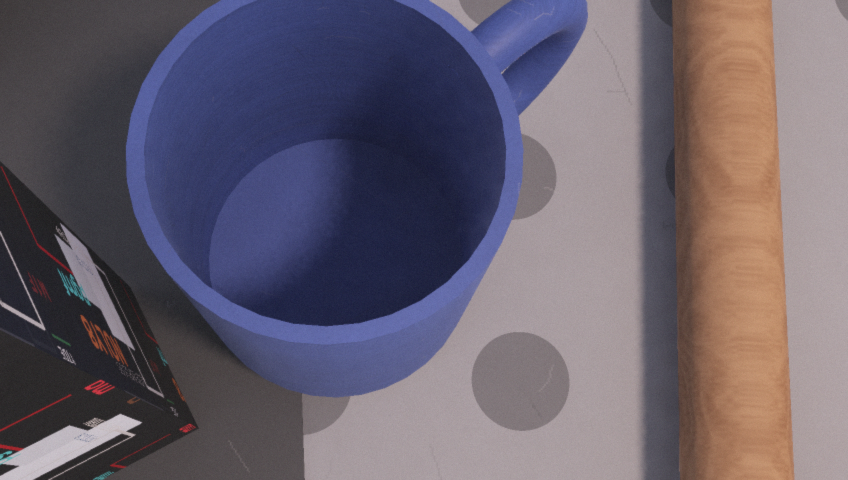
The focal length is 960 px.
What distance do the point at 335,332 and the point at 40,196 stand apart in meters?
0.119

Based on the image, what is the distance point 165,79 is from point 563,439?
0.419ft

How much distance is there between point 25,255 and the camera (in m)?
0.132

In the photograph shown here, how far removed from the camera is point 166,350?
0.759 ft

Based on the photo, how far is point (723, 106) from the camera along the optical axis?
0.232m

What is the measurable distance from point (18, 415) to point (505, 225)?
81mm

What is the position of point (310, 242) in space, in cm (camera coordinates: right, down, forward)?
(-2.8, 0.1, 23.7)

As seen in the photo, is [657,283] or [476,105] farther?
[657,283]

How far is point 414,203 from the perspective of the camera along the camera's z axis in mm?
241

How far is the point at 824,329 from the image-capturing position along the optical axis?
24.5cm

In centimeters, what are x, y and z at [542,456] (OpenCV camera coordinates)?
(2.8, 5.2, 23.2)

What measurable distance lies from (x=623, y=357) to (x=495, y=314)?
3.3cm

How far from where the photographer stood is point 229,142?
0.708 feet

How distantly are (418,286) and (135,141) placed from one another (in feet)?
0.299

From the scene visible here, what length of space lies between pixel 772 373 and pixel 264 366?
0.368 feet

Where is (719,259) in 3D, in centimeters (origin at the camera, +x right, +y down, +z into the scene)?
(6.8, 0.5, 22.3)

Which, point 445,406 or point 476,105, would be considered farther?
point 445,406

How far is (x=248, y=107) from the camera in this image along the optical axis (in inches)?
8.22

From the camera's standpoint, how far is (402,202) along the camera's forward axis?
24.1 centimetres

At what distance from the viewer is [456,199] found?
0.755ft
